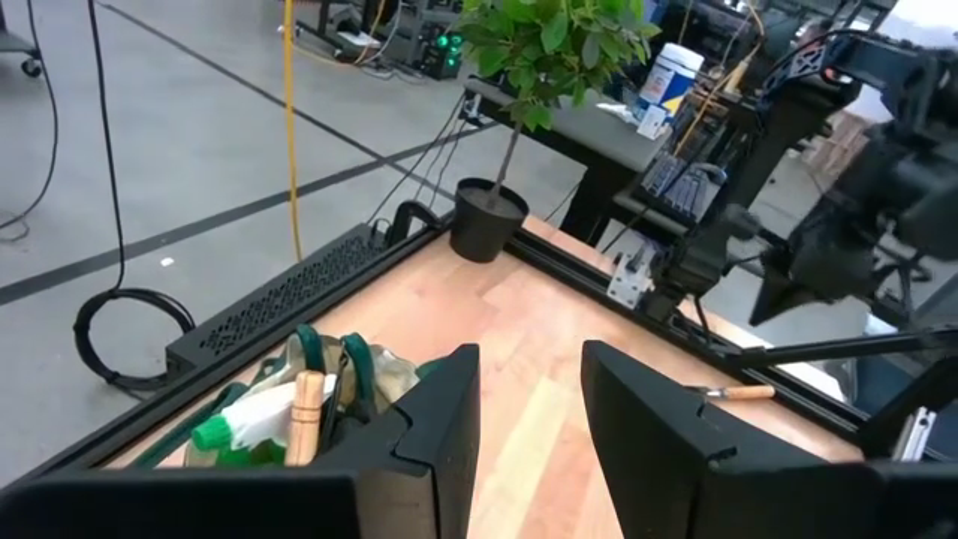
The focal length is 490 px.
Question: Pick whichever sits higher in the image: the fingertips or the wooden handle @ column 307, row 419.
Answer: The fingertips

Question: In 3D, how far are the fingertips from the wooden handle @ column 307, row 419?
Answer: ~20.9 centimetres

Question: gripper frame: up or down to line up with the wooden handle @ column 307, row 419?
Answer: Down

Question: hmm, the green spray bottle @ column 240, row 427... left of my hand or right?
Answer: Left

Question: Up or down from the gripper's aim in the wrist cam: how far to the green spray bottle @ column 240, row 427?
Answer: 11.1 centimetres down

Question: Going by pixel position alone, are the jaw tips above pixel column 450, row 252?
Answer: No

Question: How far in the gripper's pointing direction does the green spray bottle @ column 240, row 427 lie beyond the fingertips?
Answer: ~11.9 centimetres

